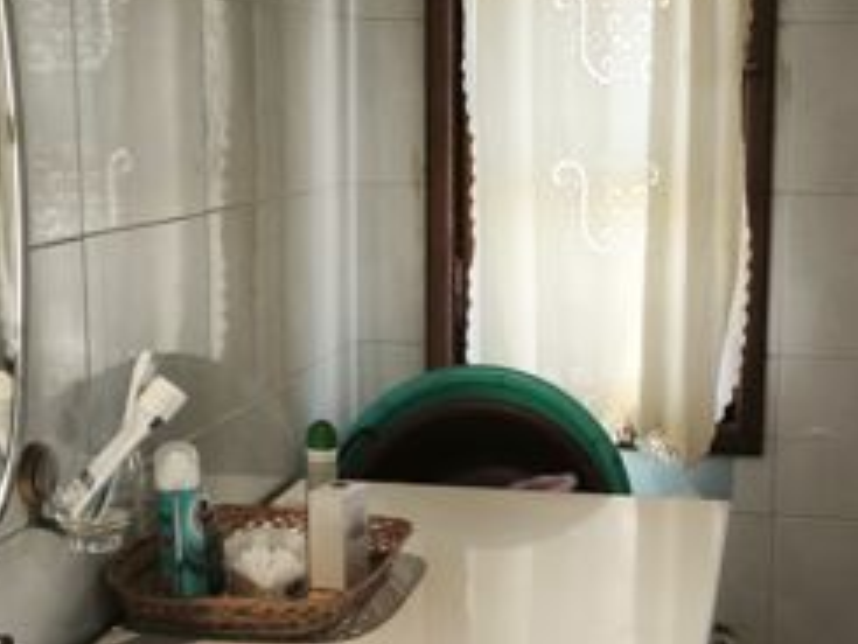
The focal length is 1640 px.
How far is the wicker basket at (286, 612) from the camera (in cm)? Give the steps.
Opposite edges: (102, 574), (399, 574)
Physical size ≈ 33.4 cm
Size in the image = 399 − 102 = 297 px
Distance = focal length × physical size / size in the image = 1640 × 33.4 / 297 = 184.4 cm
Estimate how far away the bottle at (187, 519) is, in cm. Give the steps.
Opposite edges: (173, 440), (191, 598)
Physical size ≈ 17.5 cm
Size in the image = √((191 − 173)² + (598 − 440)²) = 159 px
Distance = focal length × physical size / size in the image = 1640 × 17.5 / 159 = 180.5 cm
